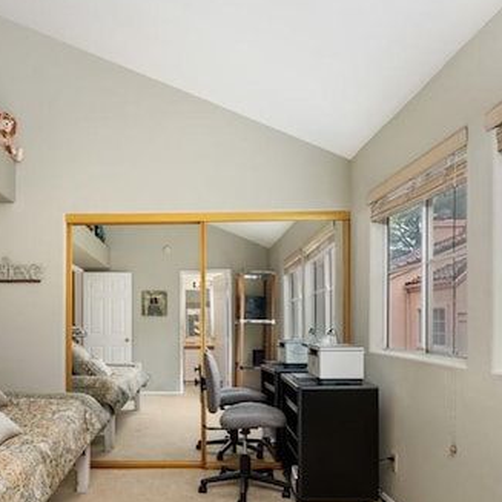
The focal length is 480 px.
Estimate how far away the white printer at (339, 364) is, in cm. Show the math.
Opposite edges: (307, 362), (364, 362)
True span ≈ 37.3 cm
Apparent span = 364 − 307 = 57 px
Depth = focal length × true span ÷ apparent span = 480 × 37.3 ÷ 57 = 314.1 cm
